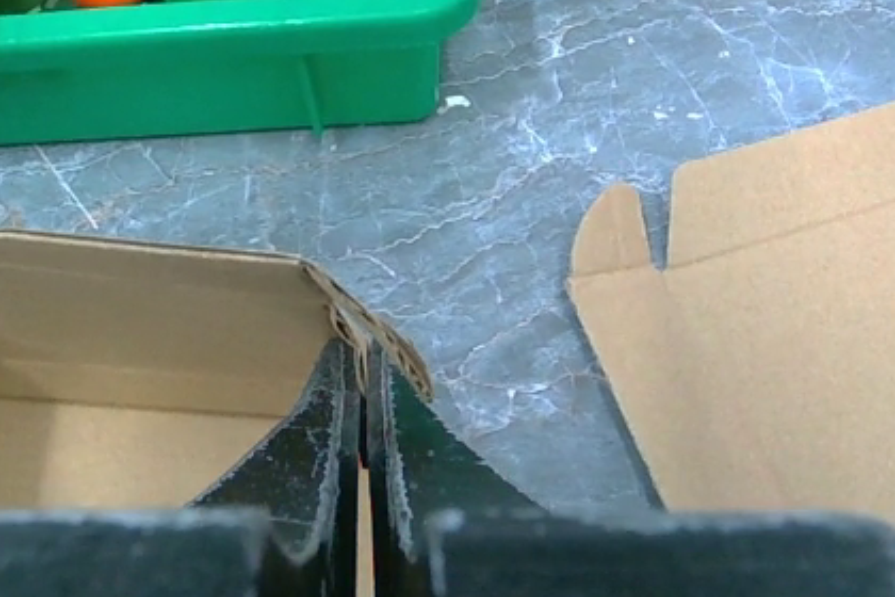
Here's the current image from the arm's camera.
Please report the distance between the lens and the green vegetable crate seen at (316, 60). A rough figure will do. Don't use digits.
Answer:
nine inches
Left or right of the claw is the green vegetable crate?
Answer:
left
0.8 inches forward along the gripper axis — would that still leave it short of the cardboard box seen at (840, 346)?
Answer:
yes
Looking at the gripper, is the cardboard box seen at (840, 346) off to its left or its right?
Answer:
right
